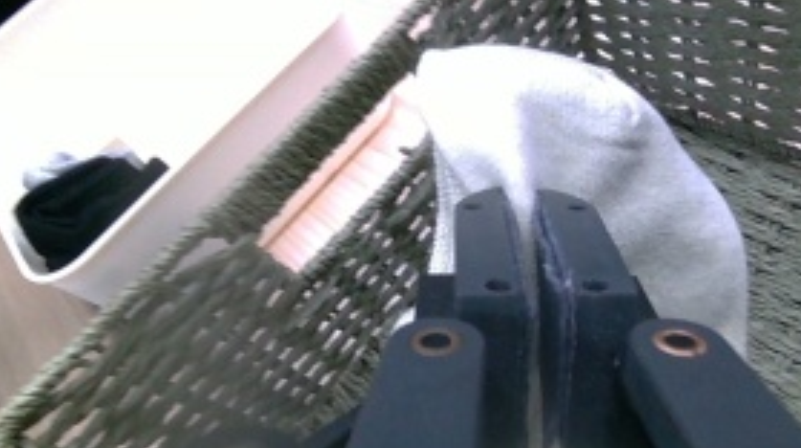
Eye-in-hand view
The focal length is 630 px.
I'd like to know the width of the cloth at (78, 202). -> 32 millimetres
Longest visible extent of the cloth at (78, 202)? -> 54 millimetres
